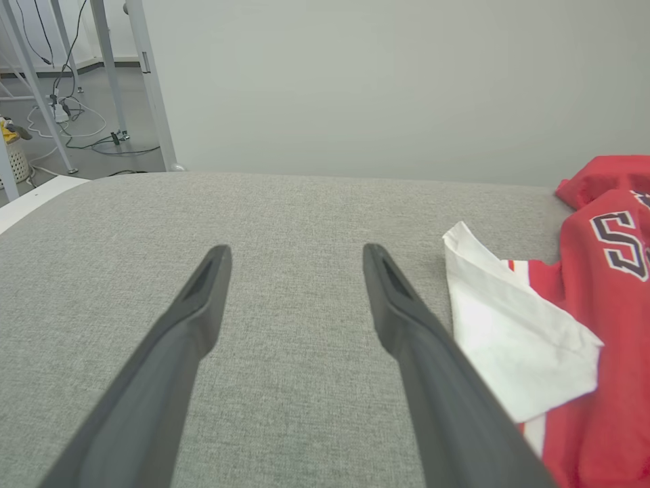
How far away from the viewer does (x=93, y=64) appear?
250.0 cm

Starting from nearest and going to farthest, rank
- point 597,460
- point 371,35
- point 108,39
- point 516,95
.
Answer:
1. point 597,460
2. point 371,35
3. point 516,95
4. point 108,39

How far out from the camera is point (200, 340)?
0.07 meters

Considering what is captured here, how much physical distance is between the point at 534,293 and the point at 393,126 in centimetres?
44.0

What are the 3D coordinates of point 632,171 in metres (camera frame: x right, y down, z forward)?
(0.262, -0.063, 0.302)

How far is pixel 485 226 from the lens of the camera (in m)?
0.31

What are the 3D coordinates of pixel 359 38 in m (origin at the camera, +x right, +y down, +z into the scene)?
(0.053, -0.314, 0.497)

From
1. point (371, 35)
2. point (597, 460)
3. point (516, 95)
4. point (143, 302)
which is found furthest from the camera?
point (516, 95)

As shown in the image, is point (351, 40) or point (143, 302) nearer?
point (143, 302)

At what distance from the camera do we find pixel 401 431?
16.9cm

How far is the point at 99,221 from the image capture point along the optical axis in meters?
0.30

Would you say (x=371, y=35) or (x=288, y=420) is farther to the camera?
(x=371, y=35)

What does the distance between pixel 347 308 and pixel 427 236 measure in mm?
111

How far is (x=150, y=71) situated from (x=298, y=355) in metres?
0.59

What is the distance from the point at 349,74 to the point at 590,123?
396mm

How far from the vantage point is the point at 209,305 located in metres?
0.08

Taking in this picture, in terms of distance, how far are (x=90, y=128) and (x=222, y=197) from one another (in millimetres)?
1662

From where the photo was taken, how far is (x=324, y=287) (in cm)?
23.7

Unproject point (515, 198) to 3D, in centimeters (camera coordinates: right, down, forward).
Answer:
(20.1, -4.9, 37.1)

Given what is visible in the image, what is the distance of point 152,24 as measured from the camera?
0.49 metres

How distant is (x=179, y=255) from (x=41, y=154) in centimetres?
149.3

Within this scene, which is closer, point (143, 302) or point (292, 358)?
point (292, 358)

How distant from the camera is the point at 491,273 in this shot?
0.732ft
